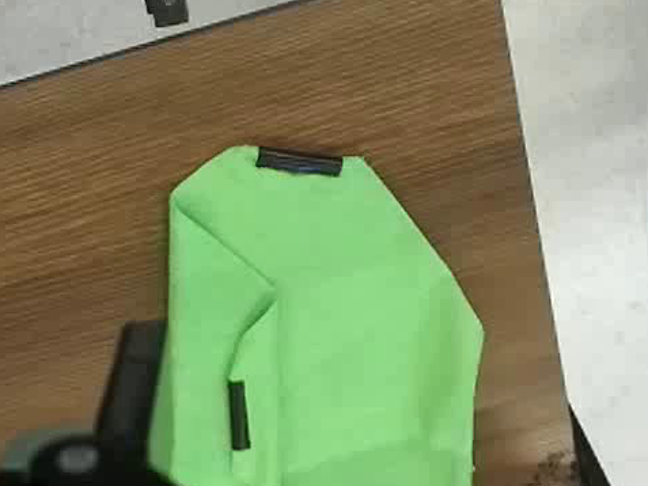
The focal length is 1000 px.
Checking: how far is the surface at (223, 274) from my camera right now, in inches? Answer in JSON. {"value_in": 22.6}
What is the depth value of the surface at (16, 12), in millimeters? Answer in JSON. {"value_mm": 1150}
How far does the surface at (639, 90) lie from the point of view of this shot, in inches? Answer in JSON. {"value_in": 51.7}
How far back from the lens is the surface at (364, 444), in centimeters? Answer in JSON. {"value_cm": 62.8}
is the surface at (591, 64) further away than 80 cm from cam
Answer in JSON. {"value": true}
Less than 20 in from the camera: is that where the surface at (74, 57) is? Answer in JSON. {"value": false}
